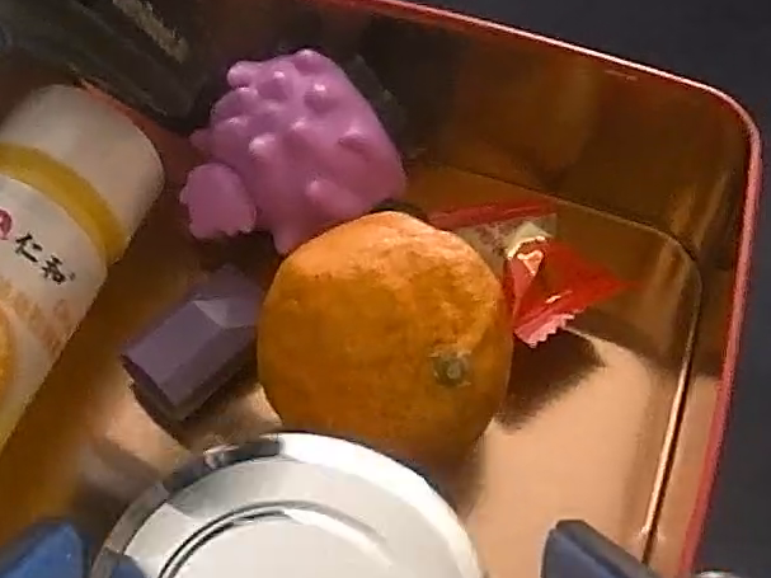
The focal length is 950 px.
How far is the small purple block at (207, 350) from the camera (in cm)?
22.0
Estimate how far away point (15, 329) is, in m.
0.197
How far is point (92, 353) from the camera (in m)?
0.237
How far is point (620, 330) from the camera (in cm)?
23.5
